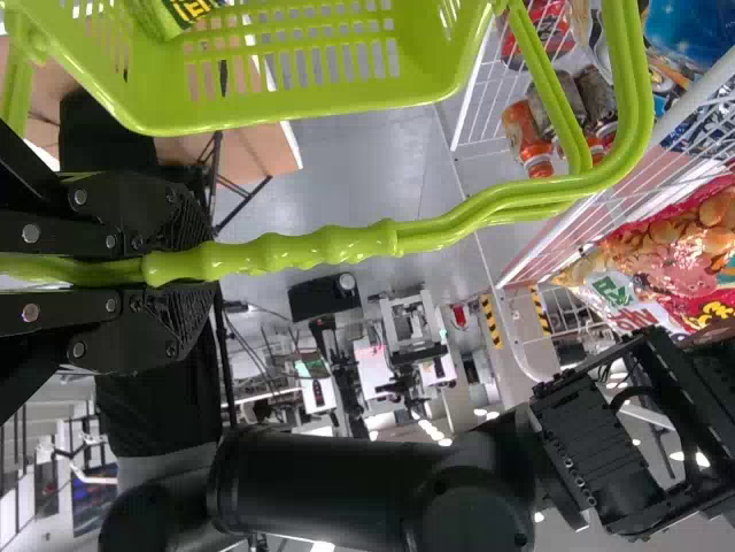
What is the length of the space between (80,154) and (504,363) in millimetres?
4811

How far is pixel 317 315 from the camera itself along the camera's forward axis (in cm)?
327.4

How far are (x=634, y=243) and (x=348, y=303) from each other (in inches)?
111.31

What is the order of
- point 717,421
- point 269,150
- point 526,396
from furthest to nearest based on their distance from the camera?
point 526,396, point 269,150, point 717,421

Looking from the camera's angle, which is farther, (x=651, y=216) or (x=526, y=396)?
(x=526, y=396)

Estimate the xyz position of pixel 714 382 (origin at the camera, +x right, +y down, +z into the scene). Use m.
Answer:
(0.207, 0.066, 0.266)

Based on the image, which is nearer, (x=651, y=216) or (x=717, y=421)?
(x=717, y=421)

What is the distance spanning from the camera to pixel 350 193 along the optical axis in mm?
2305

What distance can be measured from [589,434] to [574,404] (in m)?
0.019

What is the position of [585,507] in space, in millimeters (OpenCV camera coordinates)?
(127, 138, 260)

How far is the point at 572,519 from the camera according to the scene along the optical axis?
262 millimetres

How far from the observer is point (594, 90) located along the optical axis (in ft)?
2.154

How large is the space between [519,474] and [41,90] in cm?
140.2

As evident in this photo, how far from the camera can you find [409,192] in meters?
2.442

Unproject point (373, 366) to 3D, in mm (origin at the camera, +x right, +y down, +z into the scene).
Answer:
(78, 1037, 4951)

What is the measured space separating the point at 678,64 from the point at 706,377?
1.068ft

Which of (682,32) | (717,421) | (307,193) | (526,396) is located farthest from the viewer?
(526,396)

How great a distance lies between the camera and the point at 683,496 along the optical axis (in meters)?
0.260

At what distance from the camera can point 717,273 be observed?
50.2 centimetres

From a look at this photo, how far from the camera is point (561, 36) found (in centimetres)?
63.8

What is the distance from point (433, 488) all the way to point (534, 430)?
7.3 centimetres

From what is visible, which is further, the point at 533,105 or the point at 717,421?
the point at 533,105

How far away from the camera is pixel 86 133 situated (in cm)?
116.5
